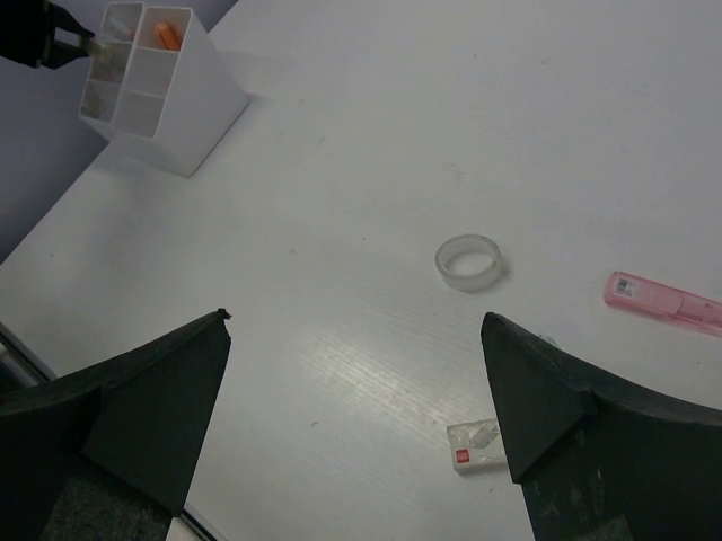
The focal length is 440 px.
- the point at column 104, row 484 camera depth: 81 millimeters.
- range the point at column 521, row 76 to the point at column 104, row 484: 516 millimeters.
- farther from viewpoint the point at column 469, row 450 vs the point at column 543, row 407: The point at column 469, row 450.
- depth to the point at column 521, row 76: 479 millimeters.
- Distance (the point at column 543, row 407, the point at column 51, row 81): 795 millimeters.
- estimated depth of the point at column 607, row 414: 71 millimeters.
- depth to the point at column 310, row 513: 332 millimeters.
